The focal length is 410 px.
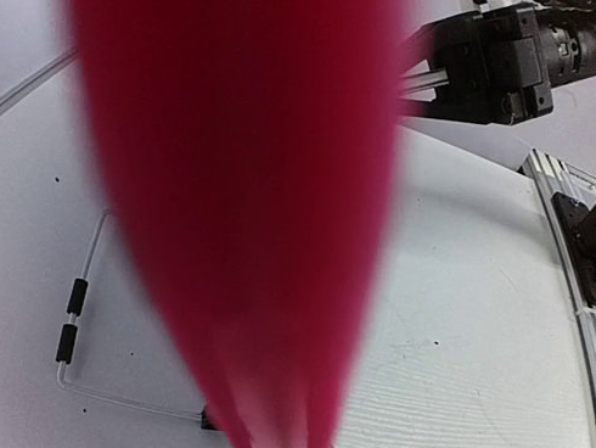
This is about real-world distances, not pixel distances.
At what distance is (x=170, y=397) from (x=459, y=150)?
438mm

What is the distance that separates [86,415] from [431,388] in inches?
9.61

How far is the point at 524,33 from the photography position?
18.3cm

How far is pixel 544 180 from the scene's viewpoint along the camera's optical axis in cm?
50.3

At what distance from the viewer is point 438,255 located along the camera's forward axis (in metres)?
0.377

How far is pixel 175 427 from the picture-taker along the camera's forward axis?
0.760 feet

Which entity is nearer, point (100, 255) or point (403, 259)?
point (100, 255)

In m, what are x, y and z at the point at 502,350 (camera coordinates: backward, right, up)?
(-0.325, 0.181, -0.113)

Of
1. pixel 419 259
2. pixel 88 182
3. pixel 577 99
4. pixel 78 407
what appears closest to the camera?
pixel 78 407

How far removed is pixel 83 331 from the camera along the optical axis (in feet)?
0.826

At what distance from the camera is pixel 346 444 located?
25.1 centimetres

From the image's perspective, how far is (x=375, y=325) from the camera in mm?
314

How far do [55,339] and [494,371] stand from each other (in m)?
0.341

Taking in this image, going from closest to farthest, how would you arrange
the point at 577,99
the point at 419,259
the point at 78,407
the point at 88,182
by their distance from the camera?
the point at 78,407 < the point at 88,182 < the point at 419,259 < the point at 577,99

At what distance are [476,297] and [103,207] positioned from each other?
1.107 feet

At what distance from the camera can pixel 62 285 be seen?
0.267m

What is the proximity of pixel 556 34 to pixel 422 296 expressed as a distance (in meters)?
0.232

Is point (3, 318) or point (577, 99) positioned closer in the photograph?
point (3, 318)

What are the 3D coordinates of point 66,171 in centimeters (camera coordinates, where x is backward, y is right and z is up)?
(-33.0, -20.8, 4.6)

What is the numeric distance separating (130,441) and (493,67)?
0.306m

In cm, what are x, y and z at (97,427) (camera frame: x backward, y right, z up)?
(-21.7, -12.4, -12.8)

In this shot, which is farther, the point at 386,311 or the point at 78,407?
the point at 386,311

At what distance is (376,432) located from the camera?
26.0cm
